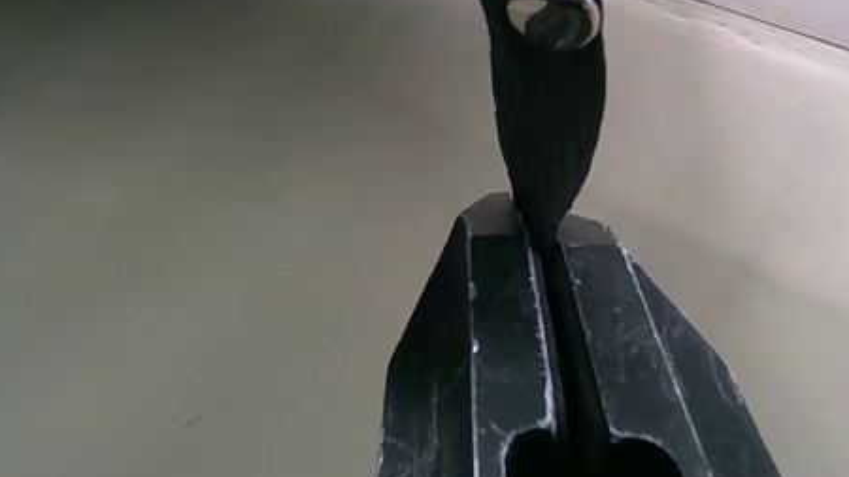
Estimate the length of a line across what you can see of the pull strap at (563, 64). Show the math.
Real size ≈ 1.2 cm
Opposite edges: (493, 75), (603, 58)
Size in the image = √((603 − 493)² + (75 − 58)²) = 111 px
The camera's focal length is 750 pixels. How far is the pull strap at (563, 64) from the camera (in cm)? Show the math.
Distance = focal length × real size / size in the image = 750 × 1.2 / 111 = 8.1 cm
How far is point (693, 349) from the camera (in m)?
0.066
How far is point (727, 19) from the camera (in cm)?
14.8
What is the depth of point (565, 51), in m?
0.079
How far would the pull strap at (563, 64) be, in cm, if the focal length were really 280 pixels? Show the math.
Distance = focal length × real size / size in the image = 280 × 1.2 / 111 = 3.0 cm
